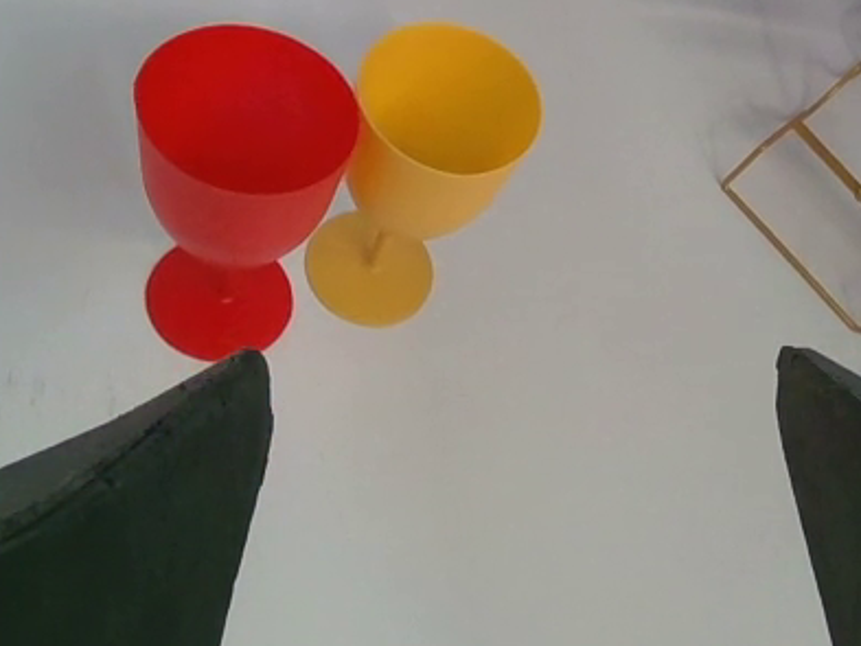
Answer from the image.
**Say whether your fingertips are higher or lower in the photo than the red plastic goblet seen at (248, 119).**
Lower.

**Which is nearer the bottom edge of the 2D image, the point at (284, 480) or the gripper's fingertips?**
The point at (284, 480).

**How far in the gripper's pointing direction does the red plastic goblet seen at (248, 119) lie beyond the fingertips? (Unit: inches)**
About 8.1 in.

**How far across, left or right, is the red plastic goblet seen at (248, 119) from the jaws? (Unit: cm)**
Left: 12.1 cm.

